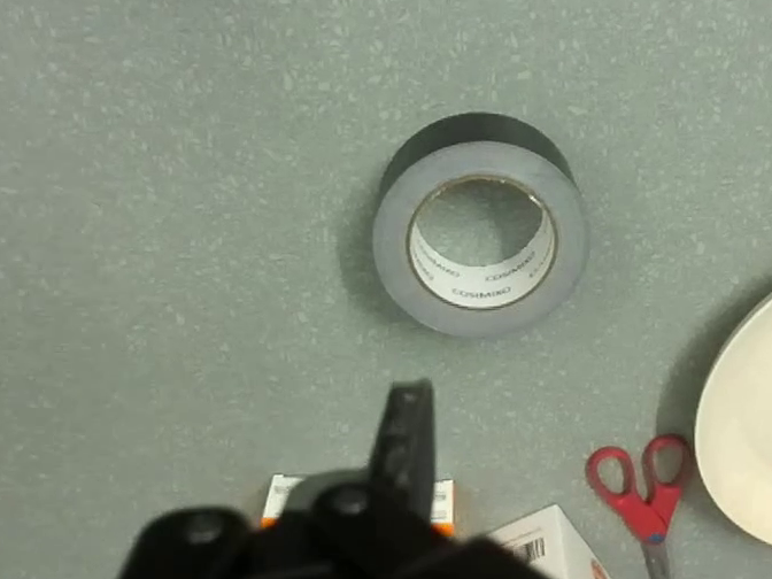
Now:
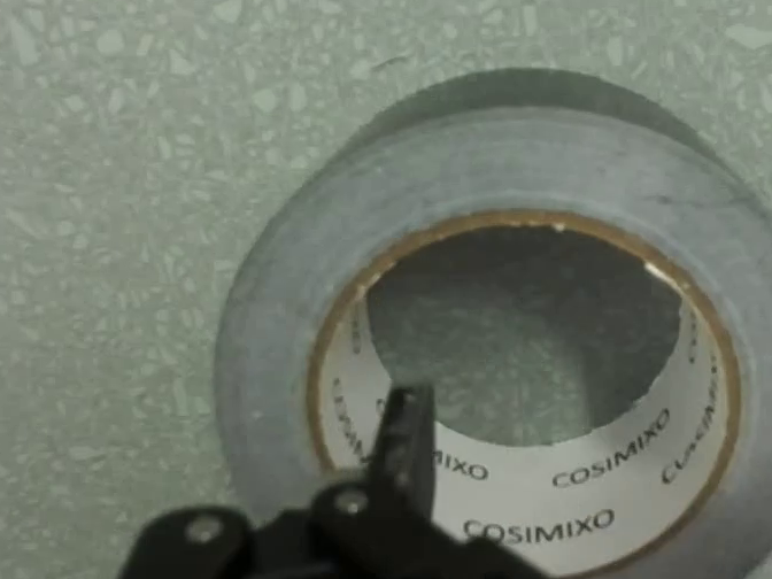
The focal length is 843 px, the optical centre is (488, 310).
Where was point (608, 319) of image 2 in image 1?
[513, 215]
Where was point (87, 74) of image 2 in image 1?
[312, 96]
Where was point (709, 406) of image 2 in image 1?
[547, 252]
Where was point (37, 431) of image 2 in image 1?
[254, 245]
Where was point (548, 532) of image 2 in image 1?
[484, 294]
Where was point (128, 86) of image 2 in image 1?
[328, 103]
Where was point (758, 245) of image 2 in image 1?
[562, 193]
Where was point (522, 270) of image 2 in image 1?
[479, 191]
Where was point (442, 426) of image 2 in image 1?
[438, 256]
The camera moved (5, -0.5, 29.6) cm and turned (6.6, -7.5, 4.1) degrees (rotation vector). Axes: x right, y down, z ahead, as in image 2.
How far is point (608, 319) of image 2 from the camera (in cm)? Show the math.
Same point in image 1: (513, 215)
Lens distortion: small
With the camera's turn undone = (513, 215) rotated by (-6.6, 7.5, -4.1) degrees = (621, 306)
Disparity in x = 621 - 608 = 13 px
Pixels from centre = 621 - 488 = 133 px
Depth = (focal length × move right - pixels from centre × move ahead) / disparity = (843 × 5 - 133 × 29.6) / 13 = (4215 - 3936.8) / 13 = 278.2 / 13 = 21.4 cm
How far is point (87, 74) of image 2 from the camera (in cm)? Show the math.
Same point in image 1: (312, 96)
Lens distortion: small
With the camera's turn undone = (312, 96) rotated by (-6.6, 7.5, -4.1) degrees = (416, 209)
Disparity in x = 416 - 87 = 329 px
Pixels from centre = 416 - 488 = -72 px
Depth = (focal length × move right - pixels from centre × move ahead) / disparity = (843 × 5 - (-72) × 29.6) / 329 = (4215 - (-2131.2)) / 329 = 6346.2 / 329 = 19.3 cm
